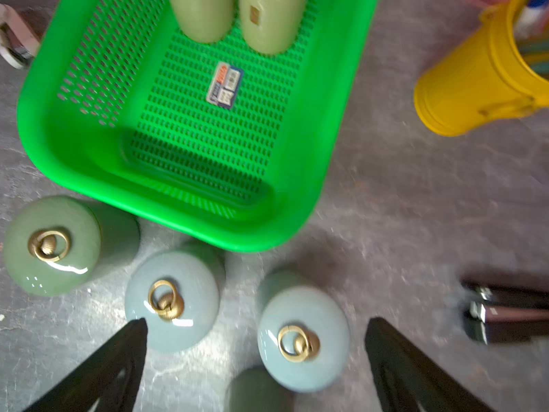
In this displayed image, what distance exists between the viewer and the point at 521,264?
1.112 feet

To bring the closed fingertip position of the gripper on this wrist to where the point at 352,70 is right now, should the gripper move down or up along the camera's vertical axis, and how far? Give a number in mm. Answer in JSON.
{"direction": "up", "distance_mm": 165}

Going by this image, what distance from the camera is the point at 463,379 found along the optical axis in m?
0.31

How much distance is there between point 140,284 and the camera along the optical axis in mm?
183

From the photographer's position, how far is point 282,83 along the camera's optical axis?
1.015 ft

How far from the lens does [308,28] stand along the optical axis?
0.32m

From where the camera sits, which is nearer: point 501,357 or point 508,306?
point 508,306

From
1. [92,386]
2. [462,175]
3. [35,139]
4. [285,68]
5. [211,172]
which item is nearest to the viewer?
[92,386]

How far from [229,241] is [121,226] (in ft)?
0.44

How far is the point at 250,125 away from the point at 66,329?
1.054ft

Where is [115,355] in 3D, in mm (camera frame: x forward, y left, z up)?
(72, 53, -46)

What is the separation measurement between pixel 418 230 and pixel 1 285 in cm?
52.0

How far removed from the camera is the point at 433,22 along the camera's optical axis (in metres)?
0.35

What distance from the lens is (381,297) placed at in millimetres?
309

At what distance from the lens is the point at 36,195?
0.845ft

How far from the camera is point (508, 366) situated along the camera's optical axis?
32.4 cm

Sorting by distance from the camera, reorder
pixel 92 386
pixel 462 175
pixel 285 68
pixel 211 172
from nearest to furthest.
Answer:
1. pixel 92 386
2. pixel 211 172
3. pixel 285 68
4. pixel 462 175

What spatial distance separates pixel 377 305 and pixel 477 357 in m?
0.14

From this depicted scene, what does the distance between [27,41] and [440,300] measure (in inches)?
23.43

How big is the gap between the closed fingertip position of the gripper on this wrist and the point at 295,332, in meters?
0.11

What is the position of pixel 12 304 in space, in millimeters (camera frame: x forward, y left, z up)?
(244, 310, -109)

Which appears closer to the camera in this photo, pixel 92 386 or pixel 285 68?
pixel 92 386

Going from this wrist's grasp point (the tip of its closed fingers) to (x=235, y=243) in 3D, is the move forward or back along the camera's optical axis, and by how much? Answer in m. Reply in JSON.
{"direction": "forward", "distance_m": 0.096}

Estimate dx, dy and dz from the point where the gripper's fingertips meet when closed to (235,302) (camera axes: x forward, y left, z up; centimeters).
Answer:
(18.8, 4.1, -6.2)

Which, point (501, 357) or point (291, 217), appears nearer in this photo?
point (291, 217)

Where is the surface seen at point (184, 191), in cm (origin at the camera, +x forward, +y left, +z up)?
(26.6, 10.9, 1.7)

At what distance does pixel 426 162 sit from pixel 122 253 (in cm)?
39.2
